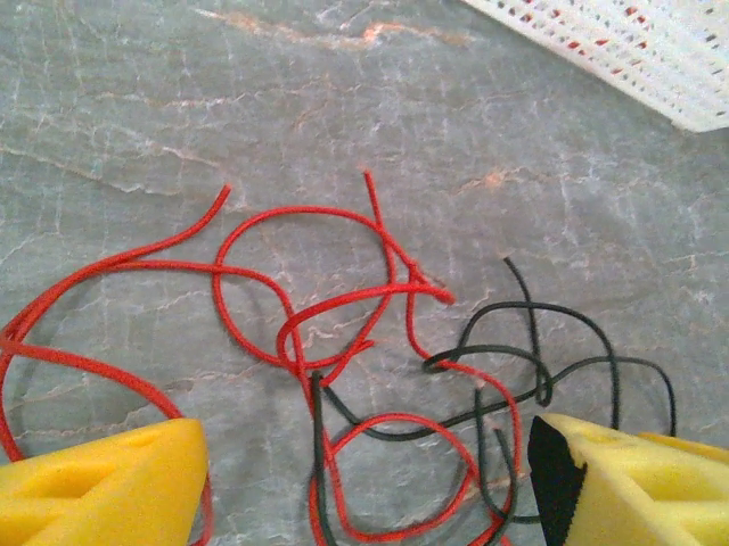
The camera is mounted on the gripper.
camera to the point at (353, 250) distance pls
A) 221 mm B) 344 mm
A)
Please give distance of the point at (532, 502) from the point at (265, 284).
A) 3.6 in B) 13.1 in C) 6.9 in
C)
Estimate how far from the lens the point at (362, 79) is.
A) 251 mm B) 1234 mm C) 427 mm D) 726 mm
A)
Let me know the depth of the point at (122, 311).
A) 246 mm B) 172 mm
B)
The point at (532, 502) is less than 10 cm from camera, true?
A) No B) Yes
A)
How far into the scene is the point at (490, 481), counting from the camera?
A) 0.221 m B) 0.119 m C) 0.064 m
A)
